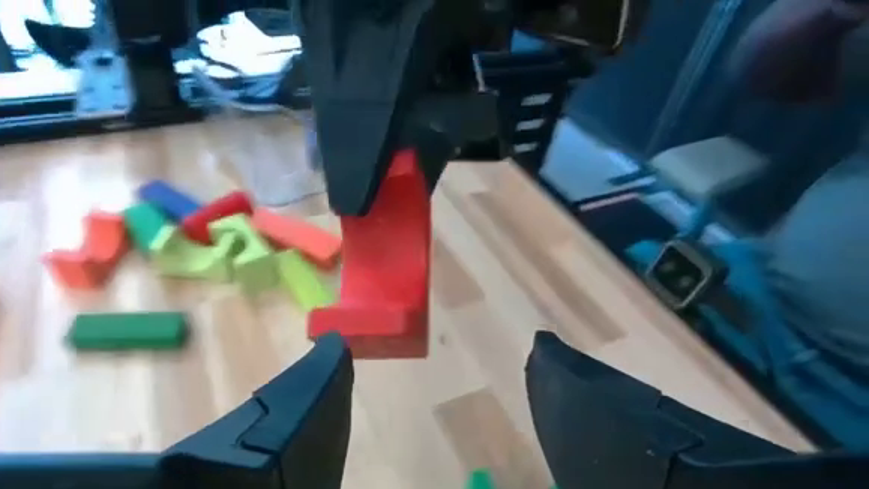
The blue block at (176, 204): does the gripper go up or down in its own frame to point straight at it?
Down.

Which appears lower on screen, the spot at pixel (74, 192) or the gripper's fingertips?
The gripper's fingertips.

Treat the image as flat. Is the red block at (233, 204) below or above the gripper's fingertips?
Above.

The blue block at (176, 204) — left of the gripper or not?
Yes.

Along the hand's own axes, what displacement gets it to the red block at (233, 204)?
15.1 cm to the left, 3.2 cm down, 32.3 cm forward.

